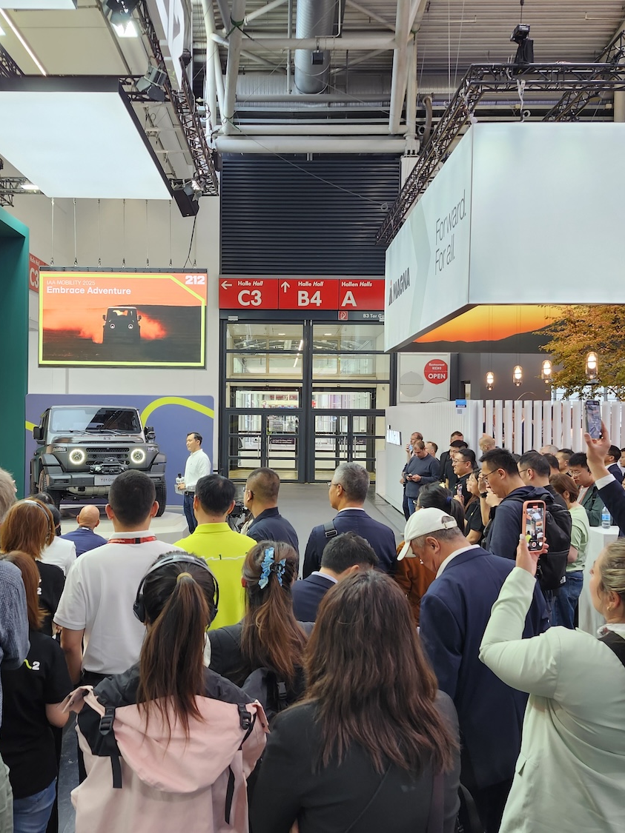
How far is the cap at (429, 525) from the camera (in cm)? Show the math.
Endpoints: (397, 558), (454, 519)
Actual size ≈ 26.6 cm
Apparent size = sqrt((454 - 397)^2 + (558 - 519)^2) = 69 px
Focal length ≈ 740 px
Distance from the camera = focal length * actual size / apparent size = 740 * 26.6 / 69 = 285.3 cm
